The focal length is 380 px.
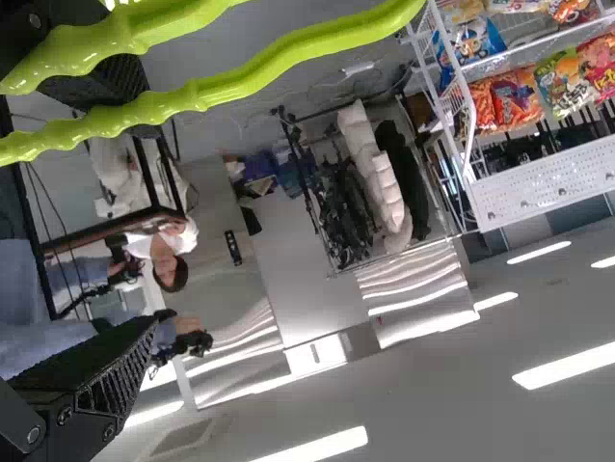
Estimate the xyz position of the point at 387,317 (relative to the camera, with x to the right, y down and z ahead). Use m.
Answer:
(0.786, 0.847, 3.708)

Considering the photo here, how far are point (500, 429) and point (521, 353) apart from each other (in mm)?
1178

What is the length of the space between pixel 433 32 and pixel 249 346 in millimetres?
3221

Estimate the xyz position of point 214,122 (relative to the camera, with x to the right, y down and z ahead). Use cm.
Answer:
(-78.4, -92.0, 317.5)

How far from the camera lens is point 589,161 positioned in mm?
1394

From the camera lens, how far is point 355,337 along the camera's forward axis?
372.5cm

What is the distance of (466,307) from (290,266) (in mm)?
2265

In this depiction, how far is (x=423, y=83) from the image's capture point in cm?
357.2

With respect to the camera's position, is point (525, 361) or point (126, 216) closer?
point (126, 216)

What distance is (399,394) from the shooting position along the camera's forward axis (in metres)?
3.271

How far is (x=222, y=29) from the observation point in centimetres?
213.9

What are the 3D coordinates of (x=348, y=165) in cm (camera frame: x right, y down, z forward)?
(37.6, -60.3, 347.9)

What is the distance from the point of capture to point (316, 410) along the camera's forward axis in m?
3.506

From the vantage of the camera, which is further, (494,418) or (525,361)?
(525,361)

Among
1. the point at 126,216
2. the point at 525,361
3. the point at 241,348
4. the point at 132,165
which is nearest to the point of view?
the point at 126,216

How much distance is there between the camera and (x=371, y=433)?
2.787 metres

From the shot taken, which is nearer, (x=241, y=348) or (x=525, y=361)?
(x=525, y=361)

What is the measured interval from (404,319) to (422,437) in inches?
50.96

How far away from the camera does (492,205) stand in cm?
141.3

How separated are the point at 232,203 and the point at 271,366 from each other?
1681mm

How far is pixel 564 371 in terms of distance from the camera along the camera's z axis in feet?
8.922

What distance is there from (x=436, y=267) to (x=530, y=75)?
2.505 m

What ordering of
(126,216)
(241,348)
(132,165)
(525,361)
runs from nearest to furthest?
1. (126,216)
2. (132,165)
3. (525,361)
4. (241,348)
